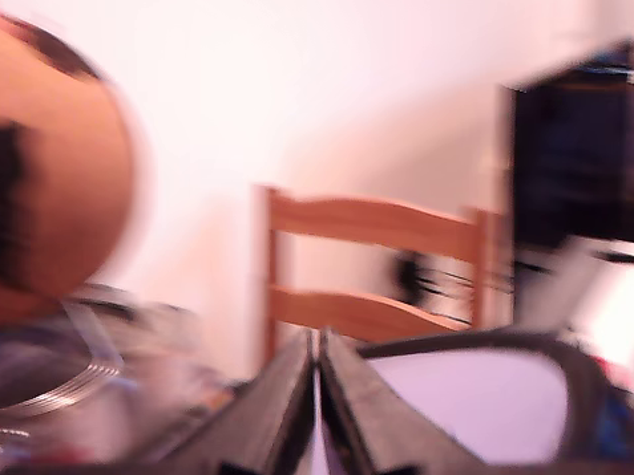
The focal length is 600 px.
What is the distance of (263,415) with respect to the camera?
0.09m

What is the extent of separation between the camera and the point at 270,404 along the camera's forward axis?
0.318ft

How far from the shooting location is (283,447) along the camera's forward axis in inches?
3.55

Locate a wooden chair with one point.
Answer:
(371, 220)

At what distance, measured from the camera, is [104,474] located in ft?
0.19

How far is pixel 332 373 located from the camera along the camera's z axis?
10.9 centimetres

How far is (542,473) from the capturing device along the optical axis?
5.7 cm
